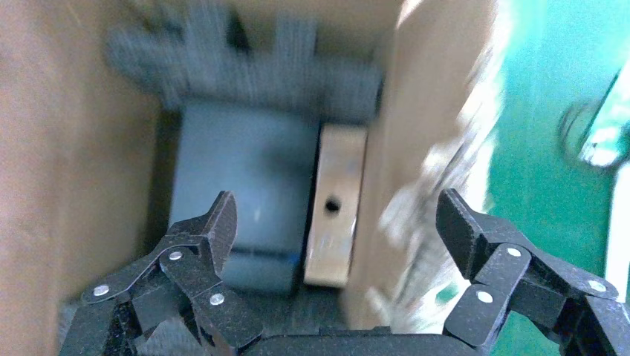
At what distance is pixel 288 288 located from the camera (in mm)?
351

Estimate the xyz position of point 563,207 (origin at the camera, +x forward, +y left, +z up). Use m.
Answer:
(0.362, -0.278, -0.029)

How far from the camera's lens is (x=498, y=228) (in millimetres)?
114

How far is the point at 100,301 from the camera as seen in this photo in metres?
0.084

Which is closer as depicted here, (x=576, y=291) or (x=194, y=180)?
(x=576, y=291)

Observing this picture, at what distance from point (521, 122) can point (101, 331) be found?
0.399 meters

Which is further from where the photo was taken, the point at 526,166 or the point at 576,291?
the point at 526,166

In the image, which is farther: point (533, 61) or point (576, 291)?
point (533, 61)

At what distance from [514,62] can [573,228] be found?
20.0cm

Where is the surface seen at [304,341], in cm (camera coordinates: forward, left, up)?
(6.9, 0.3, -3.4)

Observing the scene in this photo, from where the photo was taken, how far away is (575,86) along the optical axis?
34.8cm

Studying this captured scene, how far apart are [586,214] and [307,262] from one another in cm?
32.1

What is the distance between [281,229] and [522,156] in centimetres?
27.5

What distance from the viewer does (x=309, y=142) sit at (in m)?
0.338

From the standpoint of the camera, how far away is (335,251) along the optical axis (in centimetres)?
33.4

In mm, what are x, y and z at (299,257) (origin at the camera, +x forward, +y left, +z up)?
(350, 19, -82)

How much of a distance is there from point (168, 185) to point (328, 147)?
0.172 meters

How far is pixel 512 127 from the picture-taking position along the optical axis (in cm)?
34.9

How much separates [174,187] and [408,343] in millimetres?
318

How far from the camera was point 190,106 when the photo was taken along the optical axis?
12.96 inches

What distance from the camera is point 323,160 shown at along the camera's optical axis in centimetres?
32.8
